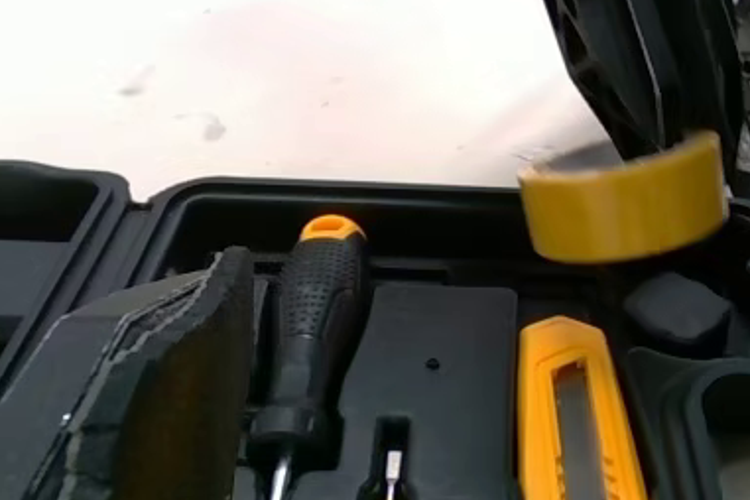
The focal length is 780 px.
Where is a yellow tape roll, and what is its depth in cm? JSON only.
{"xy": [642, 207], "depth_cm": 18.0}
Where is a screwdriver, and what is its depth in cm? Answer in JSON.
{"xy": [323, 270], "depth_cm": 21.0}
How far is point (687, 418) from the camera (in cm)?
17.5
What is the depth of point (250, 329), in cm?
9.7
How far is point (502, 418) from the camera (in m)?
0.184
